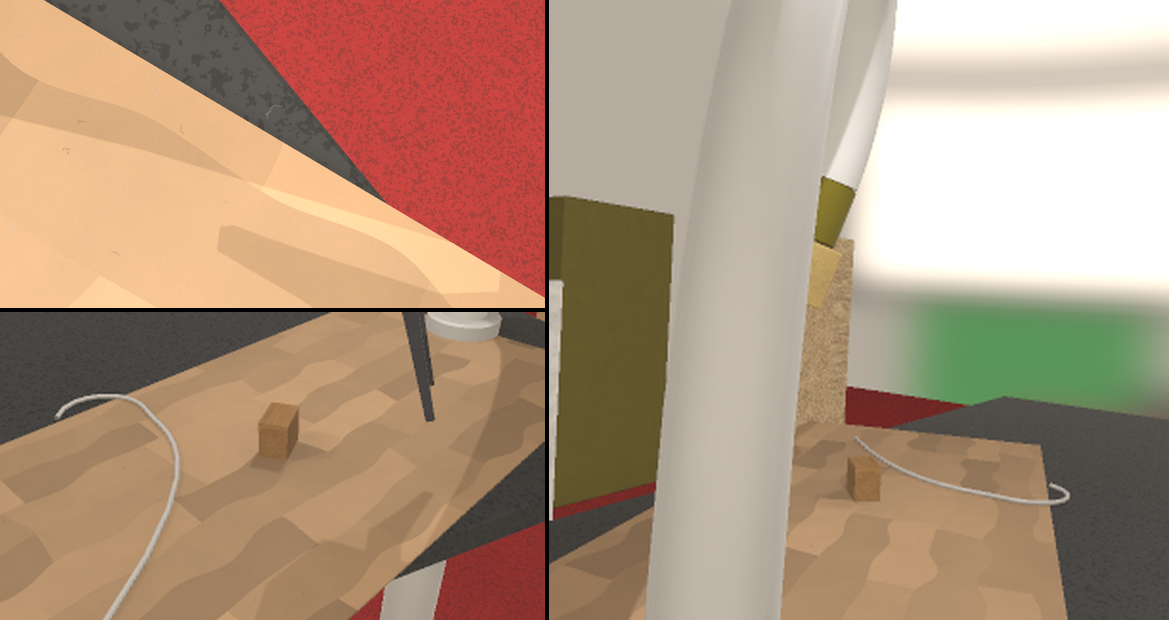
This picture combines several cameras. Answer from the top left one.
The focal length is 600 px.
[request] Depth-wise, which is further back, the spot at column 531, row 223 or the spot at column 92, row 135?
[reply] the spot at column 531, row 223
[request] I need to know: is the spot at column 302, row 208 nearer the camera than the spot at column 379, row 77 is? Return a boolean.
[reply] true
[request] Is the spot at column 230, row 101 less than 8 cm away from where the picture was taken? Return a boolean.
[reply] false
